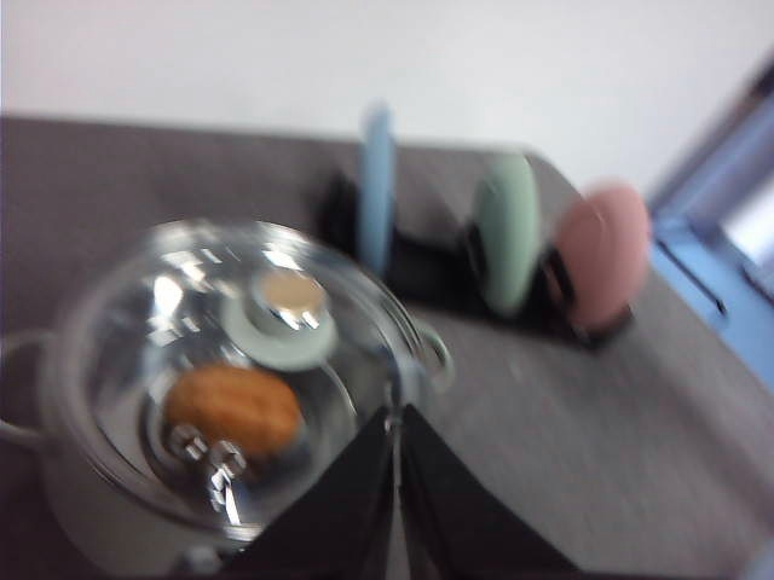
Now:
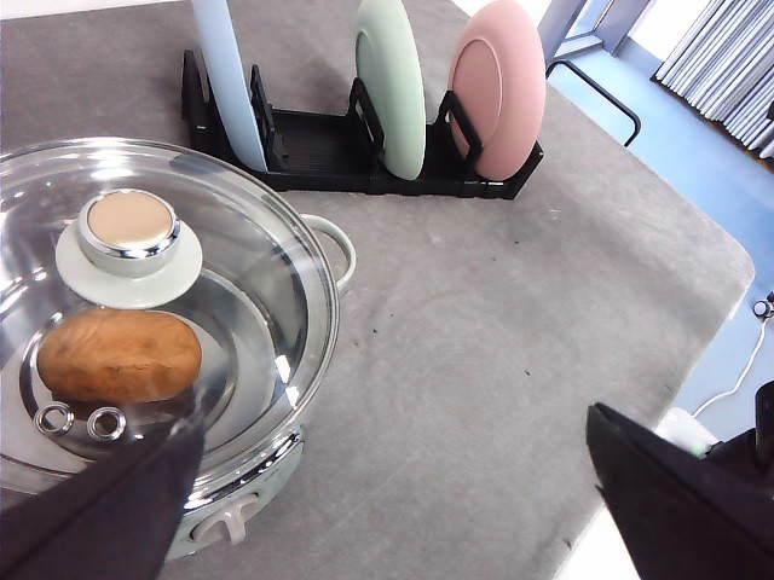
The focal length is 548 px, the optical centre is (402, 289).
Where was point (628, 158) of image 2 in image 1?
[715, 342]
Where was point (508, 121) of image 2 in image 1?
[602, 279]
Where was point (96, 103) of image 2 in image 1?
[253, 200]
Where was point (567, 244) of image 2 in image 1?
[644, 407]
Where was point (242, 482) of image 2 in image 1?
hidden
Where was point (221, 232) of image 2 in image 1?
[338, 321]
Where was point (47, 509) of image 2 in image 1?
on the gripper
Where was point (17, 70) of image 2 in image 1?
[199, 163]
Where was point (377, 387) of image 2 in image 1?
hidden
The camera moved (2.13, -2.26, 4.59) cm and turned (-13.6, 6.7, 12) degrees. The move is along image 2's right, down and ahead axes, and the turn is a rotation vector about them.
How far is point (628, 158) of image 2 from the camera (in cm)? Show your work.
In image 1: (715, 342)
Lens distortion: small
With the camera's turn undone = (715, 342) rotated by (13.6, -6.7, -12) degrees = (631, 155)
Parallax in x = 631 - 628 = 3 px, too small to triangulate
Estimated depth: about 92.6 cm
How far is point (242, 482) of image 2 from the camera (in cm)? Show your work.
In image 1: hidden, so can't triangulate
Estimated depth: about 29.3 cm
